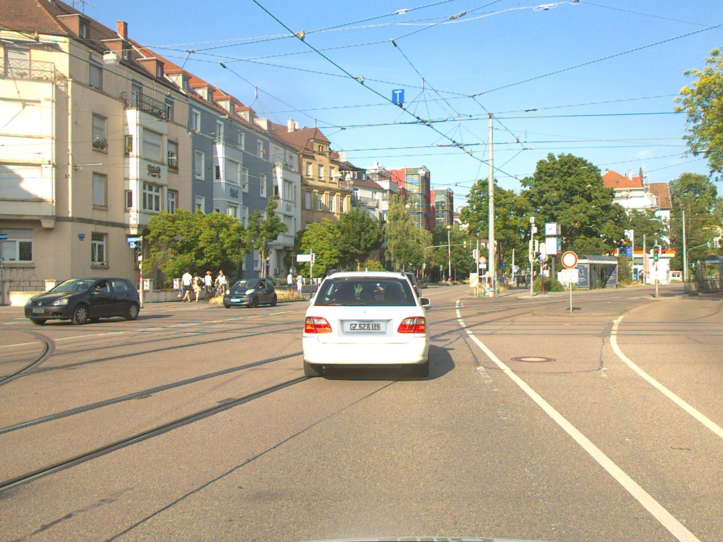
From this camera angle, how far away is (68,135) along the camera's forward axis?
4186 centimetres

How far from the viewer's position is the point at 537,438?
6593mm

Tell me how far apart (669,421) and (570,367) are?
12.7 feet

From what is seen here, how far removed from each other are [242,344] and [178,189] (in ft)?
131

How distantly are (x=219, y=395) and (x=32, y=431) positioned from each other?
236 cm

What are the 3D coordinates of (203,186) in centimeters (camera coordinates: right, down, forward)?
(-1228, -624, 5731)

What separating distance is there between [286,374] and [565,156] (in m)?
69.4

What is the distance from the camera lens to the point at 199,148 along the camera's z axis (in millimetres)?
56812

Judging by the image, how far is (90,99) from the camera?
143ft

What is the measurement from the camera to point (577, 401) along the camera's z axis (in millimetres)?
8478

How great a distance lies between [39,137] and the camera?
40.5 metres

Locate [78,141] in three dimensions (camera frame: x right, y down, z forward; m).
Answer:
(-16.11, -7.05, 42.40)

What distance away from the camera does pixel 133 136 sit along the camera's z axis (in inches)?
1846

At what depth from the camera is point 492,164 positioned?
46.4 metres

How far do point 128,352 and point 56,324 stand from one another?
10.7 metres

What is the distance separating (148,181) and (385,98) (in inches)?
1333

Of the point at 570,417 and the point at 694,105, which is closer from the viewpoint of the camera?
the point at 570,417

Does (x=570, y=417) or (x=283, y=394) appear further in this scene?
(x=283, y=394)

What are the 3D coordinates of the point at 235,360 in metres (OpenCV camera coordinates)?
(-2.18, 1.48, 12.84)

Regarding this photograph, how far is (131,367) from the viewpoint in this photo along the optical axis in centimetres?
1198

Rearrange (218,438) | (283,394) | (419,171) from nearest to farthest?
1. (218,438)
2. (283,394)
3. (419,171)

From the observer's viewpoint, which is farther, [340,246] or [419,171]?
[340,246]

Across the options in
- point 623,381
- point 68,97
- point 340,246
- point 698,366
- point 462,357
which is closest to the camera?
point 623,381
